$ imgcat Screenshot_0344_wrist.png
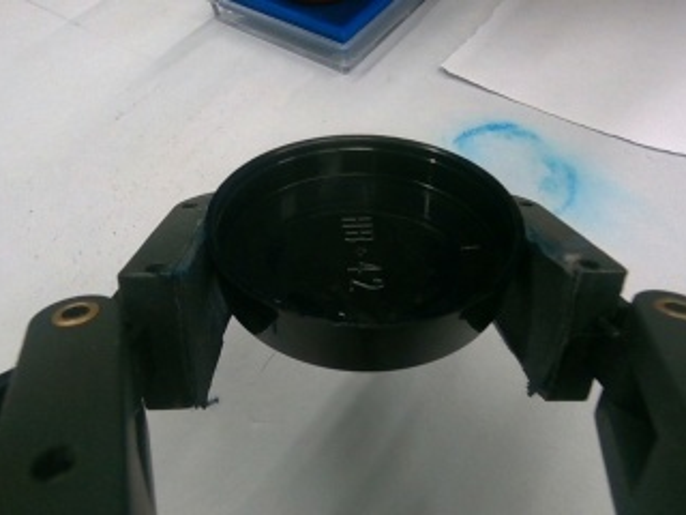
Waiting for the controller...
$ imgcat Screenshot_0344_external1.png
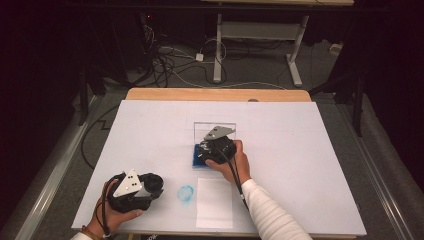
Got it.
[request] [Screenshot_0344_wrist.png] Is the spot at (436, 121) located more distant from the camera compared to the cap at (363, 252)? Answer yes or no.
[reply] yes
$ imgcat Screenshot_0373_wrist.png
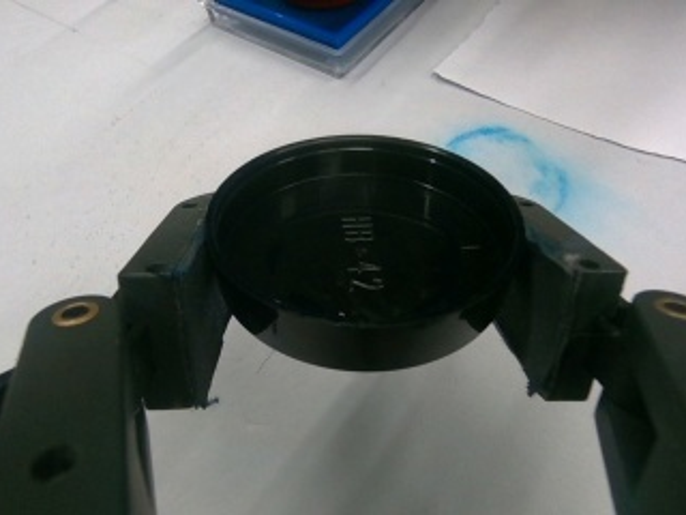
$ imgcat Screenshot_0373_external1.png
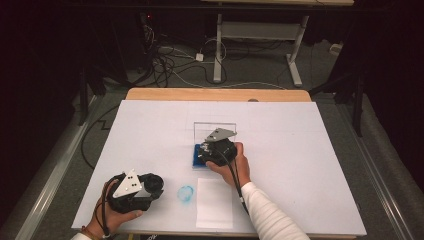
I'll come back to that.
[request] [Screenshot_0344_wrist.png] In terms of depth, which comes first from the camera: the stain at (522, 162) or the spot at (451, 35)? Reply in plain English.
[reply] Of the stain at (522, 162) and the spot at (451, 35), nearest the camera position is the stain at (522, 162).
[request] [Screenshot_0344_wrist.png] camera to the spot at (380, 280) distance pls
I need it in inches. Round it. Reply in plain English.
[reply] Measured from the camera, the spot at (380, 280) is 4 inches away.
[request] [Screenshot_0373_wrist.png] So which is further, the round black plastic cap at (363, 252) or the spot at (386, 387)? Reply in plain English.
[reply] Checking the round black plastic cap at (363, 252) against the spot at (386, 387), the farther from the camera turns out to be the spot at (386, 387).
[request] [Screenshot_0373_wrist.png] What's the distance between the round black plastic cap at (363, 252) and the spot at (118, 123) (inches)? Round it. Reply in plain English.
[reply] Measured point to point, the round black plastic cap at (363, 252) and the spot at (118, 123) are 6 inches apart.
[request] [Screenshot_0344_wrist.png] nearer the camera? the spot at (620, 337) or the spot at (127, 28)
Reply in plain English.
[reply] Of the spot at (620, 337) and the spot at (127, 28), the shallower in depth is the spot at (620, 337).
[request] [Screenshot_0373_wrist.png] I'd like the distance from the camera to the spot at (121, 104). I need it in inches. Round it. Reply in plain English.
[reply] The depth of the spot at (121, 104) is 8 inches.
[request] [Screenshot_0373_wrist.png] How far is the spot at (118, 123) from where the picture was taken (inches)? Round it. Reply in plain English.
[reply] The spot at (118, 123) is at a depth of 8 inches.
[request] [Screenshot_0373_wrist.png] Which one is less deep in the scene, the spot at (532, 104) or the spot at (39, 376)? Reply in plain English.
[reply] Measured from the camera, the closer of the spot at (532, 104) and the spot at (39, 376) is the spot at (39, 376).
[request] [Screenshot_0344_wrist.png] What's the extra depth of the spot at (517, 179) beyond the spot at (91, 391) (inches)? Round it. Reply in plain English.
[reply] Seen from the camera, the spot at (517, 179) lies further off than the spot at (91, 391) by about 4 inches.
